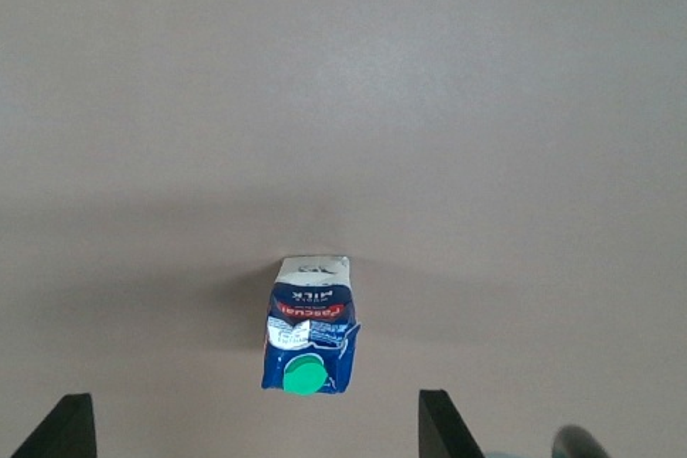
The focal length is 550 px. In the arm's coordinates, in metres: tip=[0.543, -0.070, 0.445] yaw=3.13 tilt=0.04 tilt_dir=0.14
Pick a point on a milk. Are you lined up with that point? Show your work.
Milk: at (311, 341)
Spot straight below the gripper: (295, 205)
Offset right in the picture ≈ 0.017 m
Offset up in the picture ≈ -0.080 m
Picture right, in the arm's axes = (cos(yaw), sin(yaw)) = (cos(3.13), sin(3.13)) = (-1.000, 0.012)
Picture up, in the arm's axes = (-sin(yaw), cos(yaw)) = (-0.012, -1.000)
Move = offset right * picture right + offset up * picture up = 0.017 * (-1.000, 0.012) + (-0.080) * (-0.012, -1.000) = (-0.016, 0.080) m
New position = tip + move = (0.543, -0.070) + (-0.016, 0.080) = (0.527, 0.010) m
Length of the move = sqrt((-0.016)^2 + 0.080^2) = 0.082 m
Lined up (within 0.02 m)? 0.082 >= 0.02, so no
